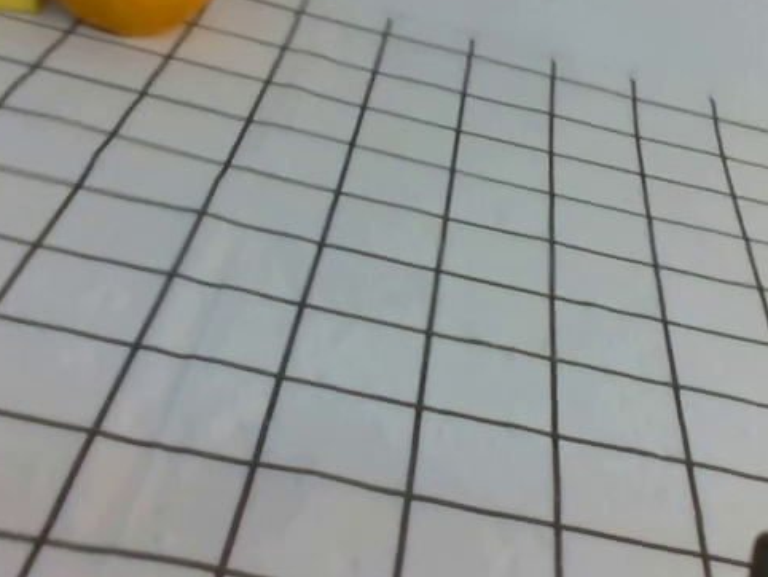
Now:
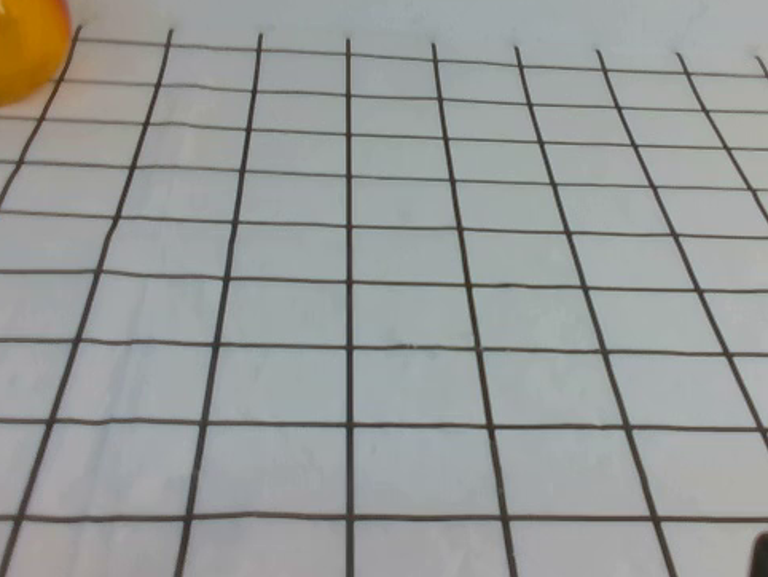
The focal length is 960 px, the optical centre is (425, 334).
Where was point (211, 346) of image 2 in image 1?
[297, 305]
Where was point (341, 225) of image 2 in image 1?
[438, 215]
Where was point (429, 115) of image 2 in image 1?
[539, 128]
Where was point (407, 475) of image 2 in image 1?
[468, 466]
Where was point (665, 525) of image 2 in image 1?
[713, 564]
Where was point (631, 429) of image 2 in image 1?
[693, 466]
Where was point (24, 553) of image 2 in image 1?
[93, 467]
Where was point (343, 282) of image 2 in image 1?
[432, 270]
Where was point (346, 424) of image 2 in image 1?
[416, 406]
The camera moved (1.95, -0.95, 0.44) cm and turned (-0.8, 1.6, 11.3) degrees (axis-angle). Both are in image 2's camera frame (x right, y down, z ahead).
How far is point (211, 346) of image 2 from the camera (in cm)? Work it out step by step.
Match in image 1: (297, 305)
Lens distortion: small
Without the rotation = (297, 305) rotated by (0.8, -1.6, -11.3) degrees = (265, 320)
Parallax in x = 265 - 211 = 54 px
Pixels from centre = 265 - 425 = -160 px
Depth = (focal length * move right - pixels from centre * move ahead) / parallax = (960 * 1.95 - (-160) * 0.44) / 54 = (1872 - (-70.4)) / 54 = 1942.4 / 54 = 36.0 cm
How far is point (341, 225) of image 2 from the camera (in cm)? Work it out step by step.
Match in image 1: (438, 215)
Lens distortion: small
Without the rotation = (438, 215) rotated by (0.8, -1.6, -11.3) degrees = (386, 204)
Parallax in x = 386 - 341 = 45 px
Pixels from centre = 386 - 425 = -39 px
Depth = (focal length * move right - pixels from centre * move ahead) / parallax = (960 * 1.95 - (-39) * 0.44) / 45 = (1872 - (-17.16)) / 45 = 1889.16 / 45 = 42.0 cm
